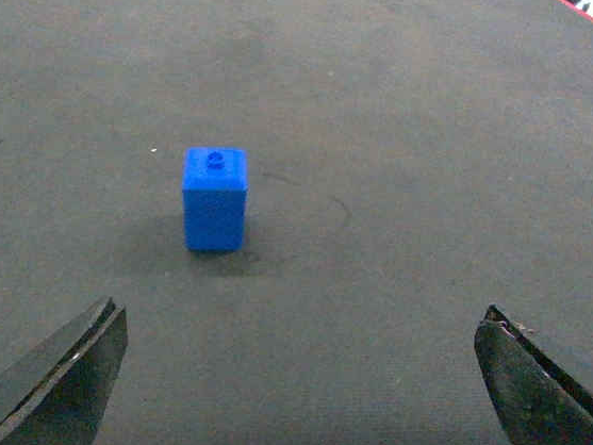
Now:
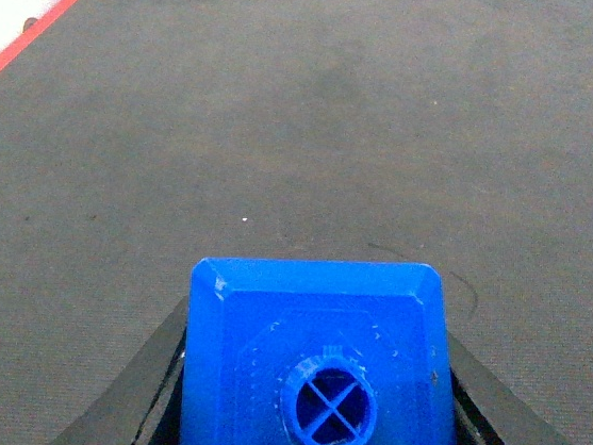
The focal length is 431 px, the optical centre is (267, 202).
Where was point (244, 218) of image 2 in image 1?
[153, 149]
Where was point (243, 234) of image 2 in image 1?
[151, 162]
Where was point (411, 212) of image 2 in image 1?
[302, 152]
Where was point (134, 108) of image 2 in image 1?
[47, 52]
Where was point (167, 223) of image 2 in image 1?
[77, 149]
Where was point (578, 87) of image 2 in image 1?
[445, 73]
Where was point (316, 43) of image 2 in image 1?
[232, 17]
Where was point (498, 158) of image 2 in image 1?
[378, 118]
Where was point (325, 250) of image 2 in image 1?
hidden
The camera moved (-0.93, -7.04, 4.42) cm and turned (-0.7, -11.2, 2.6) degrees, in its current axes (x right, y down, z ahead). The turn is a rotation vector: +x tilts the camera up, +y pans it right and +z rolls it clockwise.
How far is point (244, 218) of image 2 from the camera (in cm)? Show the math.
Same point in image 1: (153, 149)
Lens distortion: small
With the camera's turn undone = (153, 149) rotated by (0.7, 11.2, -2.6) degrees = (237, 149)
Disparity in y = 149 − 218 = -69 px
Pixels from centre = 149 − 202 = -53 px
Depth = (focal length × move down − pixels from centre × move ahead) / disparity = (431 × (-7.04) − (-53) × 4.42) / (-69) = (-3034.24 − (-234.26)) / (-69) = -2799.98 / (-69) = 40.6 cm
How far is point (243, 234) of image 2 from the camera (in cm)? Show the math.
Same point in image 1: (151, 162)
Lens distortion: small
With the camera's turn undone = (151, 162) rotated by (0.7, 11.2, -2.6) degrees = (236, 161)
Disparity in y = 161 − 234 = -73 px
Pixels from centre = 161 − 202 = -41 px
Depth = (focal length × move down − pixels from centre × move ahead) / disparity = (431 × (-7.04) − (-41) × 4.42) / (-73) = (-3034.24 − (-181.22)) / (-73) = -2853.02 / (-73) = 39.1 cm
